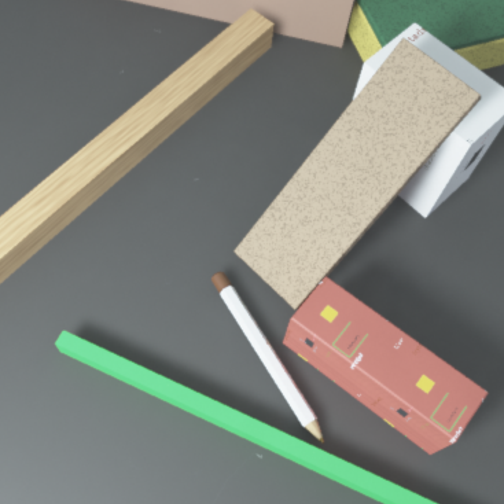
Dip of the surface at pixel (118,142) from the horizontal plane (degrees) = 0
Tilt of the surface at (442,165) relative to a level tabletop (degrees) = 90
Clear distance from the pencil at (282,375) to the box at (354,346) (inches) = 0.3
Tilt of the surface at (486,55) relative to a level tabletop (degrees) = 90
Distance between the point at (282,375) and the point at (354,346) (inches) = 1.8
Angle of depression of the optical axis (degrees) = 63
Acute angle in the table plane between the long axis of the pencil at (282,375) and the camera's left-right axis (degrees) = 59
